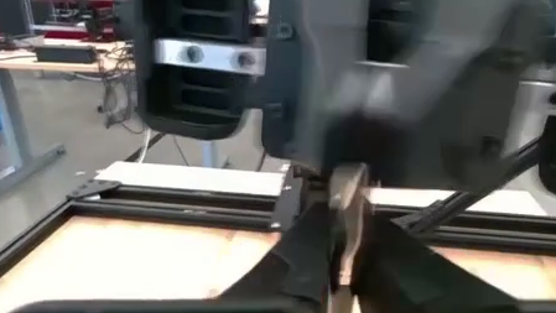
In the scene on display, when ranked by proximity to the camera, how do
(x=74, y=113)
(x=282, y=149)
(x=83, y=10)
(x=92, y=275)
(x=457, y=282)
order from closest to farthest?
(x=457, y=282)
(x=282, y=149)
(x=92, y=275)
(x=83, y=10)
(x=74, y=113)

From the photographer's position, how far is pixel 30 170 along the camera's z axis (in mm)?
2587

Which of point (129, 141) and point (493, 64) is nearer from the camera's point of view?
point (493, 64)

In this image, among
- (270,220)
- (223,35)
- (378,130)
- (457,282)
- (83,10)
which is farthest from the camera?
(83,10)

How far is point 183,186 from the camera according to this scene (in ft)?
2.206

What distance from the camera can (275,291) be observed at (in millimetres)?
61

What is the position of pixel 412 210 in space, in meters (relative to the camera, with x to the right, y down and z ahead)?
(0.201, 0.081, 0.583)

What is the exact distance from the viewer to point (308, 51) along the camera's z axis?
112 millimetres

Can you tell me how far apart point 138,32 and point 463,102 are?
11.1cm

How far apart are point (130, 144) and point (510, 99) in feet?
10.387

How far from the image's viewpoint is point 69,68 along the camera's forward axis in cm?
190.3

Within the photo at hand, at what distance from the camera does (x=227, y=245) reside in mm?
544

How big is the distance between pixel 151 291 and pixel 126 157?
8.301 feet

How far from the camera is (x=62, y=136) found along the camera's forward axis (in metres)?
3.144

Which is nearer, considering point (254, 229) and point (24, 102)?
point (254, 229)

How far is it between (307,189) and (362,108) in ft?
1.549

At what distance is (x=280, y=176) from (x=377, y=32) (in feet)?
1.935

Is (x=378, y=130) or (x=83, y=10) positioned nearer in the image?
(x=378, y=130)

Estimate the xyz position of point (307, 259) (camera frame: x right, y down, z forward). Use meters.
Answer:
(0.006, 0.019, 0.073)

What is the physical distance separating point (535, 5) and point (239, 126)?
104mm

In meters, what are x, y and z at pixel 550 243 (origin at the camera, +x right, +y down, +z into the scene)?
(0.365, 0.116, 0.511)

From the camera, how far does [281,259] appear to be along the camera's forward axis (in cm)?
7.3

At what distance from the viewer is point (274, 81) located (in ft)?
0.410
